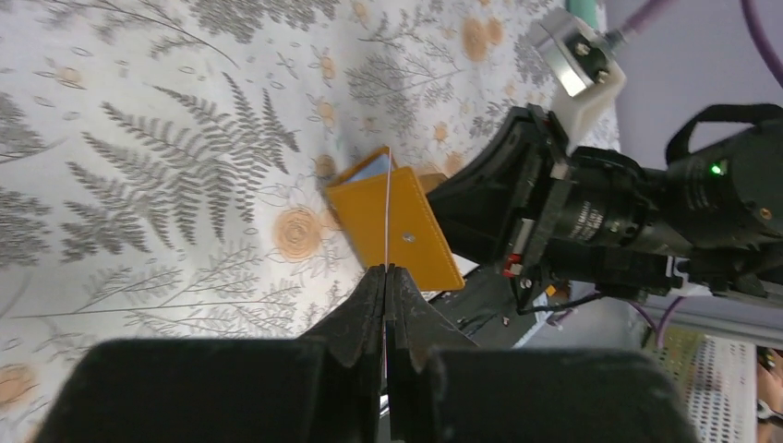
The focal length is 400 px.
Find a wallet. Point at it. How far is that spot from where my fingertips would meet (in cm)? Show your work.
Where the fingertips would meet: pixel (387, 275), depth ≈ 14.9 cm
Wallet: pixel (419, 253), depth ≈ 28.9 cm
Ahead = object depth - fingertip depth = 28.9 - 14.9 = 14.0 cm
Right of the fingertips ≈ 2.1 cm
Down from the fingertips ≈ 0.1 cm
Total distance = √(ahead² + right² + down²) = √(14.0² + 2.1² + 0.1²) = 14.2 cm
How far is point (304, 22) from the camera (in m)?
0.295
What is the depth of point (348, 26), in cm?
32.1
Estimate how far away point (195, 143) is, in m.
0.249
